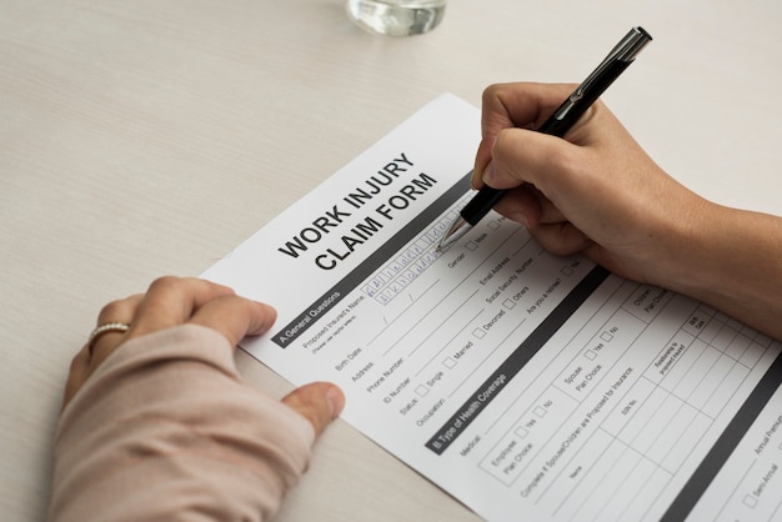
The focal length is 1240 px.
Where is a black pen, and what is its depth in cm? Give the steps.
Pixel: (557, 125)
Edges: (440, 247), (645, 33)
Apparent size = sqrt((645 - 440)**2 + (247 - 33)**2) = 296 px
Actual size ~ 12.3 cm
Depth = focal length * actual size / apparent size = 1240 * 12.3 / 296 = 51.5 cm
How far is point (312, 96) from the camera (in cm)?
59.8
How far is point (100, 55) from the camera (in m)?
0.60
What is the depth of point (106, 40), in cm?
61.2
